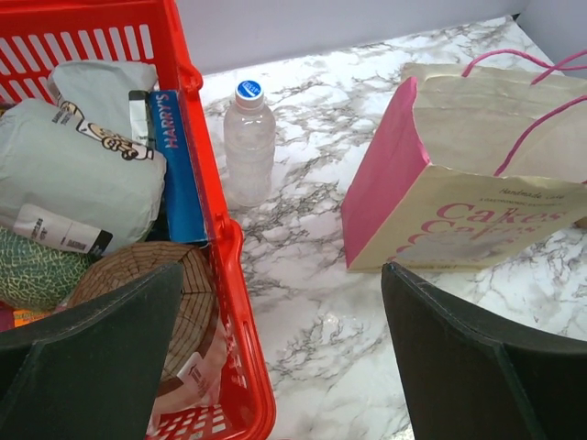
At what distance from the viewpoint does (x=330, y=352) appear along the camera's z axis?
471 millimetres

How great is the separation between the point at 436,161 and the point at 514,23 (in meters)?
0.616

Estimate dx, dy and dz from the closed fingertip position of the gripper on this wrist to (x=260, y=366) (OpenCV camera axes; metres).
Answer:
(-0.017, 0.073, 0.083)

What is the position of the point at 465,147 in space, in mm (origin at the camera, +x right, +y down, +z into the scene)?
(214, -97, 450)

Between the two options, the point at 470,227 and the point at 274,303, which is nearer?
the point at 470,227

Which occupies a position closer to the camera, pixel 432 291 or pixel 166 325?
pixel 432 291

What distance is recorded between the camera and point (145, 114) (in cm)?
37.6

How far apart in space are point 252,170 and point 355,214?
0.485ft

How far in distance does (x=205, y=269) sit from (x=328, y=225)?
0.297 m

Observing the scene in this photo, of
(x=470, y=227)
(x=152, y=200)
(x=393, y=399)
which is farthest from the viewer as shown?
(x=393, y=399)

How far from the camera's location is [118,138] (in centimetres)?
30.7

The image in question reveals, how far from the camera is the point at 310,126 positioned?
63.4 cm

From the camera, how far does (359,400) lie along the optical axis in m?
0.450

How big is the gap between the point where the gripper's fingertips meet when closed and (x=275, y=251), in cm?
37.7

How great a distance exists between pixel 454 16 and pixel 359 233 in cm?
62.6

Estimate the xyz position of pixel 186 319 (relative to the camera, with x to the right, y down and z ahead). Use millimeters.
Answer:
(-78, 68, 256)

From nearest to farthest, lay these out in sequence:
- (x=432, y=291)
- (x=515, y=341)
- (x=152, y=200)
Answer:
(x=515, y=341), (x=432, y=291), (x=152, y=200)

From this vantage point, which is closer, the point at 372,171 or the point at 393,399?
the point at 372,171

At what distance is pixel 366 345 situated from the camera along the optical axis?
48.0 centimetres

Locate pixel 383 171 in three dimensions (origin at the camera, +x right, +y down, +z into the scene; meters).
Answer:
(0.092, -0.055, 0.377)

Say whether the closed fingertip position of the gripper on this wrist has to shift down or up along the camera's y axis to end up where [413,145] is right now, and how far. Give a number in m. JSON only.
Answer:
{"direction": "up", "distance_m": 0.086}

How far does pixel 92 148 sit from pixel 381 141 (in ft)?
0.911

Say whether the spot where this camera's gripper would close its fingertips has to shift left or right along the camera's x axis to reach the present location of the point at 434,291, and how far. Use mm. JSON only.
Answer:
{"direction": "right", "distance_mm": 48}

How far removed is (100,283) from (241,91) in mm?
233

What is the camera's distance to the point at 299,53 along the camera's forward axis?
0.708m

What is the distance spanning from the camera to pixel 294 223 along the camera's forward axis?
548 millimetres

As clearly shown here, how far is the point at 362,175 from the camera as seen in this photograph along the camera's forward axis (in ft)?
1.491
